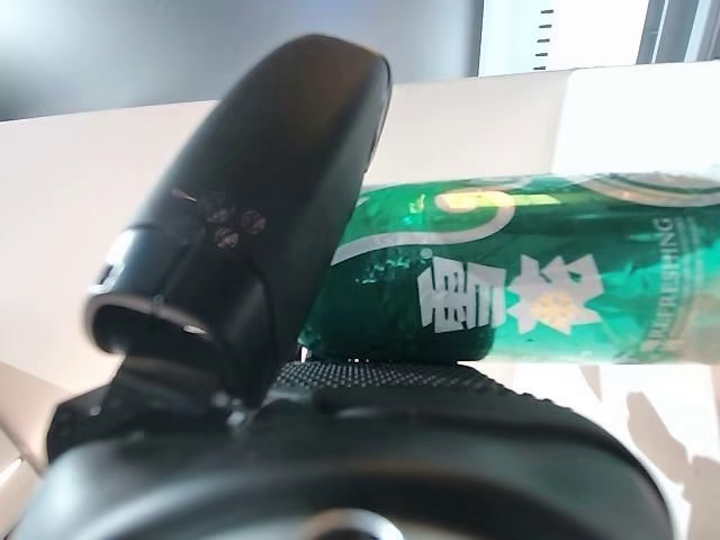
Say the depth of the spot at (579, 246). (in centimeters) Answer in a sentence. Relative to the camera, the spot at (579, 246) sits at a depth of 7.6 cm.
